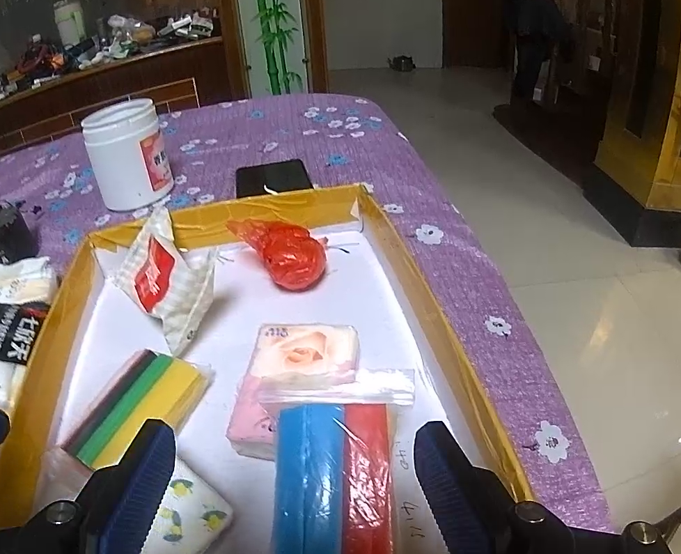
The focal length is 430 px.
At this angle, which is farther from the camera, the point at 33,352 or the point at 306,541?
the point at 33,352

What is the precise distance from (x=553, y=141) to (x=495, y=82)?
6.241ft

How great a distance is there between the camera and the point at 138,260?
1.016 ft

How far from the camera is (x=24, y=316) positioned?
24.4 cm

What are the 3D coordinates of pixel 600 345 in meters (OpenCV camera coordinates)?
(0.896, 0.210, 1.259)

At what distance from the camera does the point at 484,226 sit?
181.2 centimetres

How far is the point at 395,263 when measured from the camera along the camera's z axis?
0.942ft

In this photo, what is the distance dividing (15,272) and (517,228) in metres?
1.85

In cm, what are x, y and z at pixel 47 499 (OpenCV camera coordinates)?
(-15.5, 11.8, 16.7)

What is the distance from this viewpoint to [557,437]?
0.20 metres

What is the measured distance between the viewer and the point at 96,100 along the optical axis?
1.08 m

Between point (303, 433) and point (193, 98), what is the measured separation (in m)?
1.26

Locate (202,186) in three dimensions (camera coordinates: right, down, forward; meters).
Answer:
(-0.153, -0.105, 0.461)

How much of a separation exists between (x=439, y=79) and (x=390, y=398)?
4437mm

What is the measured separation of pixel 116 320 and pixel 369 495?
23.0 cm

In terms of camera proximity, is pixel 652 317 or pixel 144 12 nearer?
pixel 144 12

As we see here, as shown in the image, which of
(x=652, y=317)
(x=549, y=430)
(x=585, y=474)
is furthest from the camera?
(x=652, y=317)

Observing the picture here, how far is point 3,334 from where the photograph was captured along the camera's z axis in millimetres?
218

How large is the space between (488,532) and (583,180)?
2.43 metres

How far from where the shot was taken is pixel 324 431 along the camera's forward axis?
167 millimetres

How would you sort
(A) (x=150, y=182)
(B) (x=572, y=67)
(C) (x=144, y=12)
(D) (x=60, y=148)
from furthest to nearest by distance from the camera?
1. (B) (x=572, y=67)
2. (C) (x=144, y=12)
3. (D) (x=60, y=148)
4. (A) (x=150, y=182)

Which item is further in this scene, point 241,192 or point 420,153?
point 420,153

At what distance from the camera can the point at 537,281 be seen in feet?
4.97
